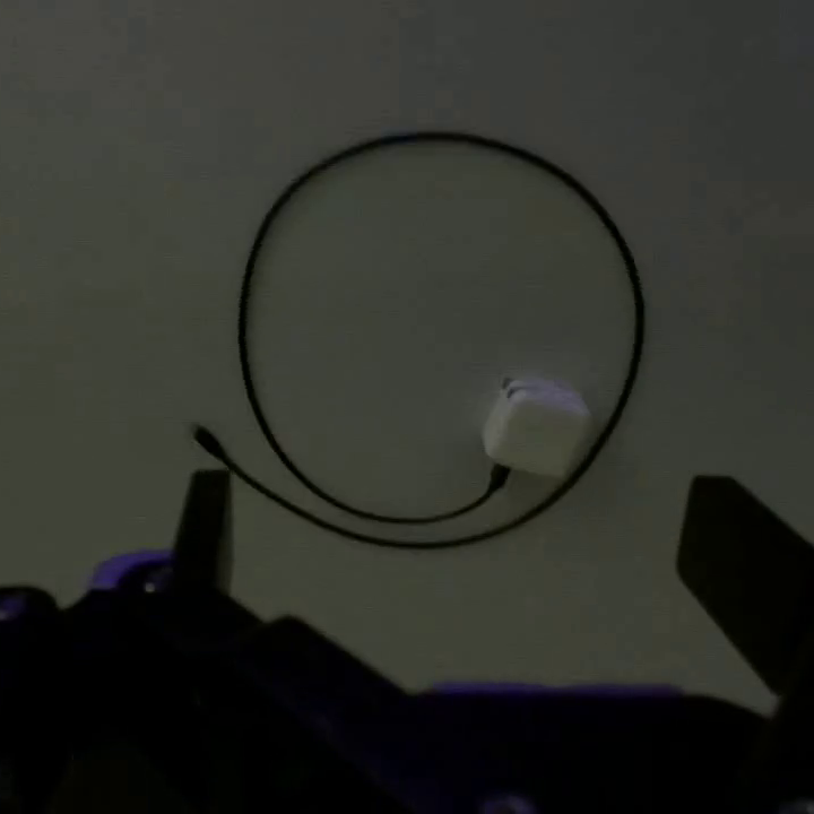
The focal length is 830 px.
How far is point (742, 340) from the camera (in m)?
0.43
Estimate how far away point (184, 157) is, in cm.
41.1
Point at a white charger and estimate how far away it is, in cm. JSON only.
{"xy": [537, 430], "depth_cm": 44.1}
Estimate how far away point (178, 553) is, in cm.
12.6
